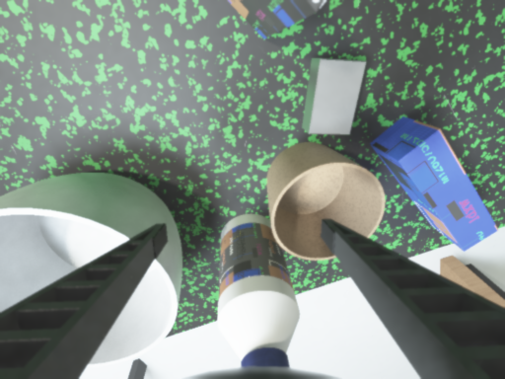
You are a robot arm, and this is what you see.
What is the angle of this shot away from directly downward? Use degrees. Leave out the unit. 28
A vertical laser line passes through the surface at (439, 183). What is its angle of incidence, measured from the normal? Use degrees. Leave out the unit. 0
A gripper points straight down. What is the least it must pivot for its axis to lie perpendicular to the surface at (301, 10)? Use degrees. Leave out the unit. 90
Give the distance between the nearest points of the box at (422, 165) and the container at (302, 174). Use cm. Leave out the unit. 2.5
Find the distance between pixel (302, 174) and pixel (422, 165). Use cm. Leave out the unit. 10.1
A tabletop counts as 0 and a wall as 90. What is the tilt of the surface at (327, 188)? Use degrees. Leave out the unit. 0
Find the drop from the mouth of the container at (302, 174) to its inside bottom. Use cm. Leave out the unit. 5.6
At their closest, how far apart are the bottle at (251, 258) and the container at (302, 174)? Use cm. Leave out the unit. 1.3
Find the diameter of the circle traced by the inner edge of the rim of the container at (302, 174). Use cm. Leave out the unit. 7.9
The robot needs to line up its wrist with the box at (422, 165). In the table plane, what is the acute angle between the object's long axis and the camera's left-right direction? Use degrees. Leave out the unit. 46
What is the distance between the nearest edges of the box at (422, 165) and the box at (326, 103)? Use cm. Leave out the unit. 3.4
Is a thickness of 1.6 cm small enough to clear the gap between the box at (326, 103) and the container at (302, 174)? No
